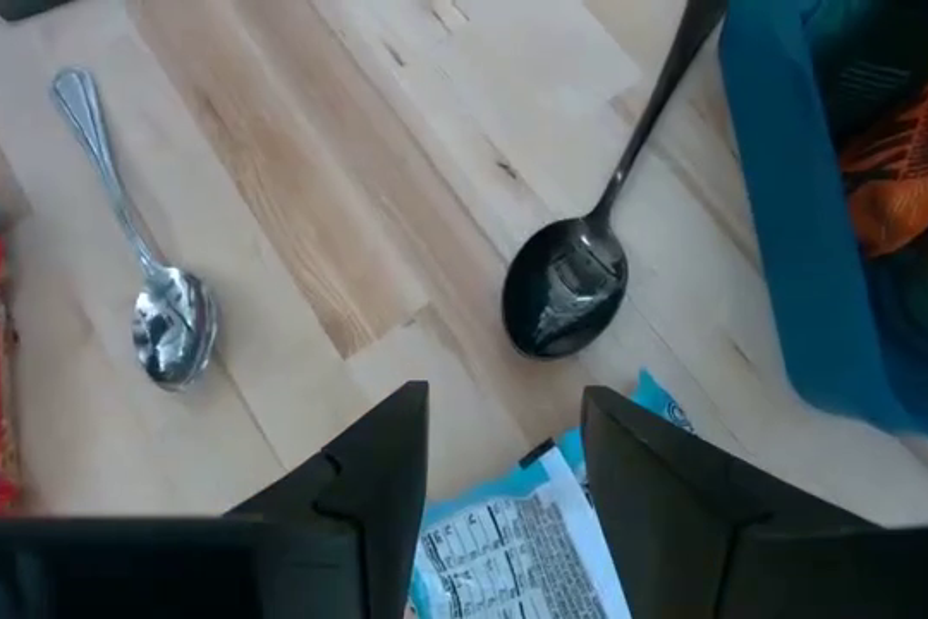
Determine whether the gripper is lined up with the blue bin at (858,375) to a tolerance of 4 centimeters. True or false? False.
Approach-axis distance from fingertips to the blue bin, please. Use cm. Approx. 5.0 centimeters.
